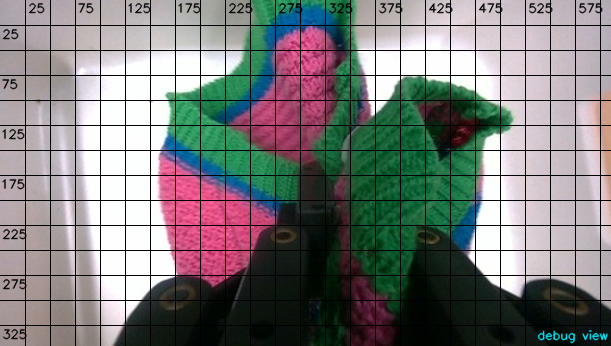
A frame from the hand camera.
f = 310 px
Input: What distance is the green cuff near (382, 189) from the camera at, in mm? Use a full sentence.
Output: The z-distance from the camera to the green cuff near (382, 189) is 73mm.
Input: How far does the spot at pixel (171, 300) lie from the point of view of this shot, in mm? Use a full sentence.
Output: The spot at pixel (171, 300) has a depth from the camera of 59mm.
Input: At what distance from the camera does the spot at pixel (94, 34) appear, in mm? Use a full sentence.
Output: The spot at pixel (94, 34) sits 149mm from the camera.
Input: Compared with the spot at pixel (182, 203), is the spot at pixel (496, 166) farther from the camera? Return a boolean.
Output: True
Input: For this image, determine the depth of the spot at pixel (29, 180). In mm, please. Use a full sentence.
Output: The depth of the spot at pixel (29, 180) is 148mm.
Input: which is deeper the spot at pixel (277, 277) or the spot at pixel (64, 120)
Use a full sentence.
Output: Of the pair the spot at pixel (277, 277) and the spot at pixel (64, 120), the one farther out is the spot at pixel (64, 120).
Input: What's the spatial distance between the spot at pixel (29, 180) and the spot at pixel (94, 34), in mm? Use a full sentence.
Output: Measured in 3D, the distance from the spot at pixel (29, 180) to the spot at pixel (94, 34) is 77mm.
